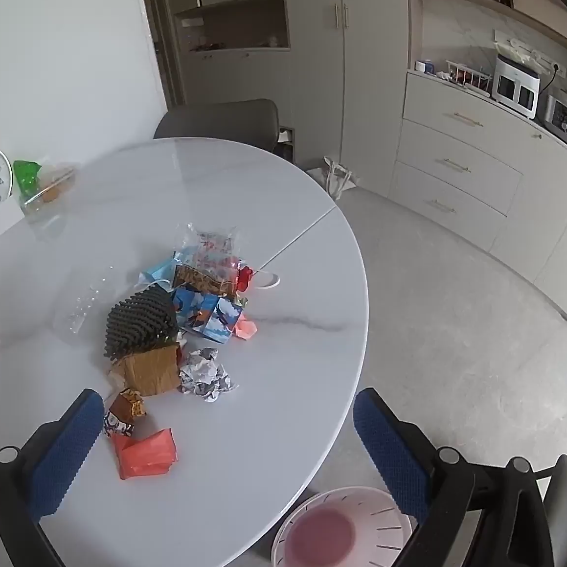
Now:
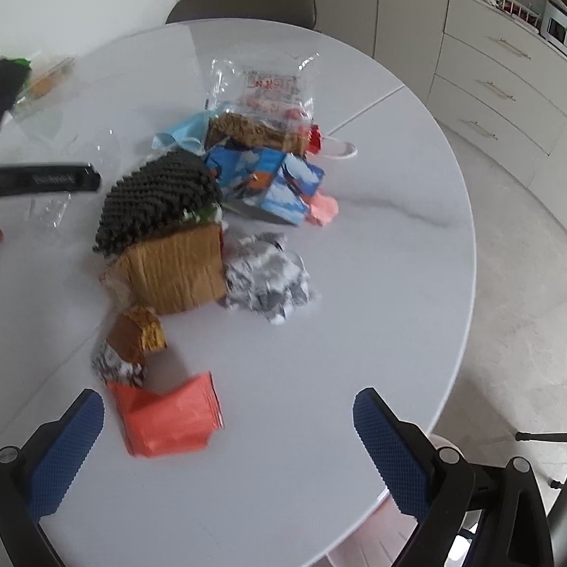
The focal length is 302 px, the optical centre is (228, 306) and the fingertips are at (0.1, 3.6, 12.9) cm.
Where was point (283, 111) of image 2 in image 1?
[223, 261]
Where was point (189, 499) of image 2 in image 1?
[156, 504]
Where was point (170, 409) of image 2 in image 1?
[146, 448]
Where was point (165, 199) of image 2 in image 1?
[145, 328]
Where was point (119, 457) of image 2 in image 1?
[113, 479]
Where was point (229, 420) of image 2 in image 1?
[181, 457]
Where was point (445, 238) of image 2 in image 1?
[337, 340]
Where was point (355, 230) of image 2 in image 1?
[265, 342]
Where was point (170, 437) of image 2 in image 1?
[146, 464]
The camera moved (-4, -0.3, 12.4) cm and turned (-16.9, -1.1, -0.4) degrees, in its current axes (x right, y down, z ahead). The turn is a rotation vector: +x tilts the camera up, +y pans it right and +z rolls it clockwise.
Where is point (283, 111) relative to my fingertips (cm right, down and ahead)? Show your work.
Match in image 1: (223, 261)
Lens distortion: too large to triangulate
Depth by eye ≈ 24.2 cm
Right of the camera ≈ 5.2 cm
Down from the camera ≈ -18.7 cm
From the fingertips = (right, down, depth) - fingertips = (5.2, -18.7, 24.2) - (0.1, 3.6, 12.9) = (5.1, -22.3, 11.3) cm
Is that point where the fingertips would close? no
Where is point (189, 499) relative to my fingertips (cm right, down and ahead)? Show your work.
Match in image 1: (156, 504)
Lens distortion: too large to triangulate
Depth by eye ≈ 15.0 cm
Right of the camera ≈ -2.3 cm
Down from the camera ≈ 11.3 cm
From the fingertips = (right, down, depth) - fingertips = (-2.3, 11.3, 15.0) - (0.1, 3.6, 12.9) = (-2.4, 7.7, 2.1) cm
Is that point where the fingertips would close? no
